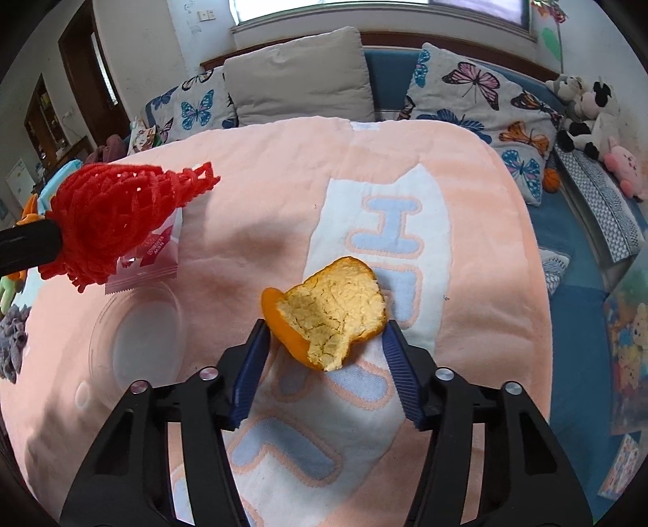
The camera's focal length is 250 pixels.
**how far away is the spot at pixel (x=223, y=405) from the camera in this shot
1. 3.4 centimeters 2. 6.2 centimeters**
2. 6.2 centimeters

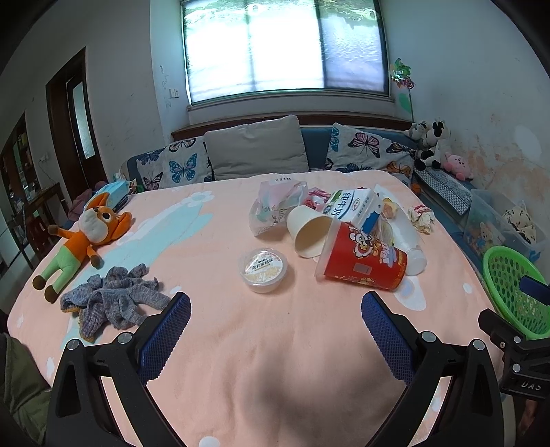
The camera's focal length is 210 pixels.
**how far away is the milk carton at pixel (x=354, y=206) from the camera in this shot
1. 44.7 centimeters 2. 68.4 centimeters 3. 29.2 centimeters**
3. 29.2 centimeters

